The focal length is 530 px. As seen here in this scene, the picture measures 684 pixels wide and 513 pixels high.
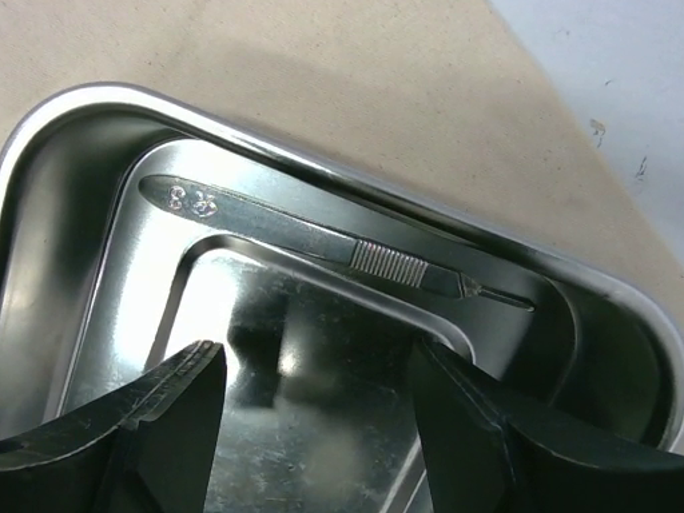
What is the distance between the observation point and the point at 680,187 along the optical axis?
147 millimetres

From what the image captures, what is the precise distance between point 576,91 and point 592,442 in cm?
10.3

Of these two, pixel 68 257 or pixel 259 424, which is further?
pixel 259 424

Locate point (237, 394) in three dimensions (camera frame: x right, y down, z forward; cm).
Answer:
(-3.4, 4.4, 16.6)

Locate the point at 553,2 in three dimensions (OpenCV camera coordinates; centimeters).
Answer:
(5.5, -6.6, 14.1)

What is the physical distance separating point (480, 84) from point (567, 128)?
0.026 m

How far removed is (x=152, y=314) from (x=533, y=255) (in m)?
0.112

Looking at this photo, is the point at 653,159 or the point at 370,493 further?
the point at 370,493

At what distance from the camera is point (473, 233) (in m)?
0.112

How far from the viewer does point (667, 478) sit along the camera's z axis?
0.136ft

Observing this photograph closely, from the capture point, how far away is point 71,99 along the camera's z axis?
0.354 feet

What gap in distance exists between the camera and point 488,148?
0.147 metres

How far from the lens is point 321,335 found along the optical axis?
159 millimetres

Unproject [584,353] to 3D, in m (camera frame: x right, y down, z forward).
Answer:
(0.069, 0.028, 0.150)

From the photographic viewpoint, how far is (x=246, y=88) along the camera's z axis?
148mm

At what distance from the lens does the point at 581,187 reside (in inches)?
5.79

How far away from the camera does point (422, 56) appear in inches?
5.65

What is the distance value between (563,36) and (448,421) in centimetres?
10.5

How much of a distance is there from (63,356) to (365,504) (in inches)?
4.28

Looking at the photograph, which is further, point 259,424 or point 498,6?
point 259,424
